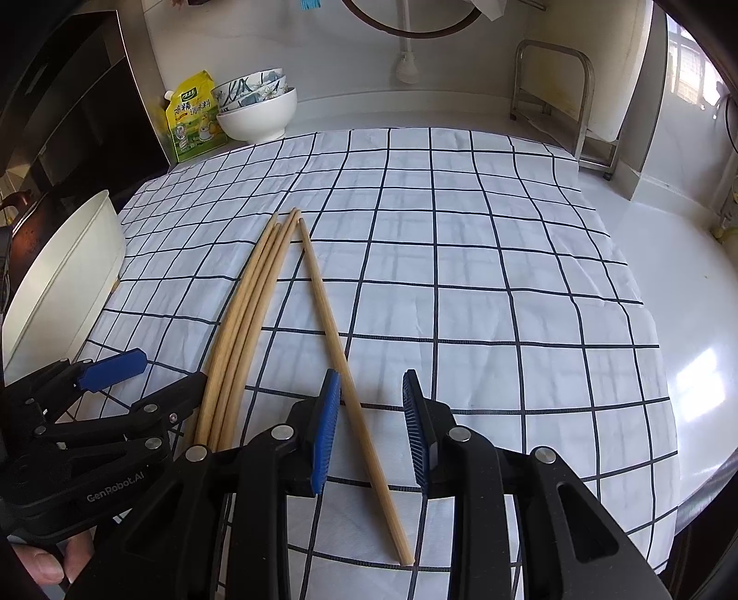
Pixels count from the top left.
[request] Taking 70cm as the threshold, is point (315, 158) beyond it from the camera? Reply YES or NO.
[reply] NO.
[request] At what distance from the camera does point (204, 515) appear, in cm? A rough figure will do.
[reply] Close to 5cm.
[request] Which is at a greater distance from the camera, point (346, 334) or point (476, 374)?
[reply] Point (346, 334).
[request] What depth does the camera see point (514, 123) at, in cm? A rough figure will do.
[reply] Around 36cm.
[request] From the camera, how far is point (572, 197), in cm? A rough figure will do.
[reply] Somewhere near 22cm.
